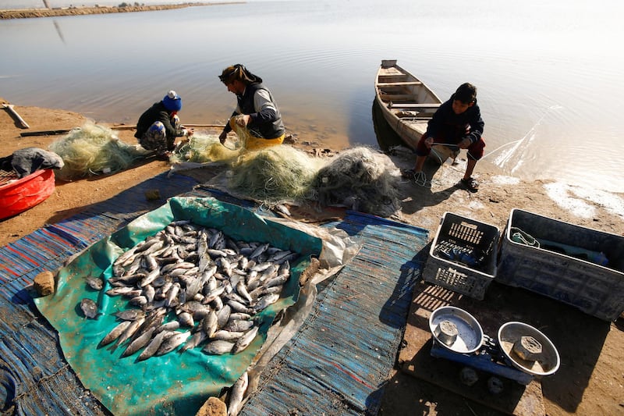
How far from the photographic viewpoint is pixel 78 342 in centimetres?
280

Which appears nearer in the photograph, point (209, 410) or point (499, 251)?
point (209, 410)

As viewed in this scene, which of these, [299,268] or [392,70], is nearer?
[299,268]

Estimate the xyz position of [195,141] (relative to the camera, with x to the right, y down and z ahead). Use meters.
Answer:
(-2.70, -1.54, 6.66)

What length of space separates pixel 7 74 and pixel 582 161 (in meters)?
26.8

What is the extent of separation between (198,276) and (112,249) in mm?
1230

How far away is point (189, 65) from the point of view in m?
17.3

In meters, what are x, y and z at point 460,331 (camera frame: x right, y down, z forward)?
(1.41, 1.17, 2.72)

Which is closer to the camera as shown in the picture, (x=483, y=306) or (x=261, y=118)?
(x=483, y=306)

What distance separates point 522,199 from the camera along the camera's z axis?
212 inches

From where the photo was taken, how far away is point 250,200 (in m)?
4.96

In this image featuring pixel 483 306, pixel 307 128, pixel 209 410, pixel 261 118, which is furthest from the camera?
pixel 307 128

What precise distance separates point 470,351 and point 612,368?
1.65 meters

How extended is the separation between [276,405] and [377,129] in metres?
9.64

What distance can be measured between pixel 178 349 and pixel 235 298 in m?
0.71

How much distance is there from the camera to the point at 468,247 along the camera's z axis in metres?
4.05

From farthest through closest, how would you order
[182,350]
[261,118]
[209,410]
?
[261,118], [182,350], [209,410]

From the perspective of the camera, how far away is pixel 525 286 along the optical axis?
3342mm

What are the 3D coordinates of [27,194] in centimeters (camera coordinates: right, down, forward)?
(-479, -22, 484)

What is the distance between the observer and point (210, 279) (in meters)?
3.40

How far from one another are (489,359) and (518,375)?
0.24 metres

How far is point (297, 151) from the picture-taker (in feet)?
19.2

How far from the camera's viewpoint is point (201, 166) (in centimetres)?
615
